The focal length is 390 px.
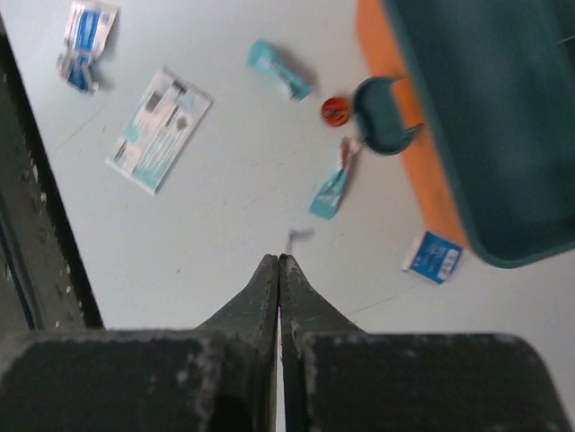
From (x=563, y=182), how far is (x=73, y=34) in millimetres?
425

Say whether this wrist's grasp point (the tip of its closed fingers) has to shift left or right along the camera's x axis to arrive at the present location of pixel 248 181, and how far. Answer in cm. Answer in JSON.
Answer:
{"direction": "left", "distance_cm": 3.3}

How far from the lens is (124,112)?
1.205ft

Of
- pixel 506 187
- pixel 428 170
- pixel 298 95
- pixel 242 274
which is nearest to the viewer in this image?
pixel 506 187

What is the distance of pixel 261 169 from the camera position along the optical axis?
357 millimetres

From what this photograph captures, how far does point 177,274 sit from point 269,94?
7.47 inches

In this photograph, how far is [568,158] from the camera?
0.228 metres

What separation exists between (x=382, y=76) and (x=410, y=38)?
0.029 m

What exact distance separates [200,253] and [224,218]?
4.1 cm

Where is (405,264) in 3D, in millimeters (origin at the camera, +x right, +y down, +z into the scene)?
(104, 42, 343)

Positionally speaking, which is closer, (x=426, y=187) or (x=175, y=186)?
(x=426, y=187)

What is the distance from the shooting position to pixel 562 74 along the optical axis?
222mm

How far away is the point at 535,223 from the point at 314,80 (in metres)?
0.211

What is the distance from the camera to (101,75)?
1.206 ft

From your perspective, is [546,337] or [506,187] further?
[546,337]

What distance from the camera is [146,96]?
36.2 centimetres

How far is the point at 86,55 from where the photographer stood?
36.4 cm

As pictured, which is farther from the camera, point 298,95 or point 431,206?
point 298,95

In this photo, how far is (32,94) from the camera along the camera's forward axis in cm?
37.7

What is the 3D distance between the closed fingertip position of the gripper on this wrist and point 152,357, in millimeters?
117

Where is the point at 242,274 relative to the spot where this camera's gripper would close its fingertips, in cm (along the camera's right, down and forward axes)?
(-4.0, 3.8, 21.6)

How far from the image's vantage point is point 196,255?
0.369 metres

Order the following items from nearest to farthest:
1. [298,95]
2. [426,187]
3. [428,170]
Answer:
[428,170] < [426,187] < [298,95]

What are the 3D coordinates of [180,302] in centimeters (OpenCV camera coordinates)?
(-10.5, 8.4, 37.4)

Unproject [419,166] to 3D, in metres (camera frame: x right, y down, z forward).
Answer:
(0.099, -0.037, 0.293)

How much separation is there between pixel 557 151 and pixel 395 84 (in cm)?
10.4

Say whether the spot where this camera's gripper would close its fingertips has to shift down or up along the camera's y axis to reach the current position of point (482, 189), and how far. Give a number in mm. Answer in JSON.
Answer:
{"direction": "up", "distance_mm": 34}
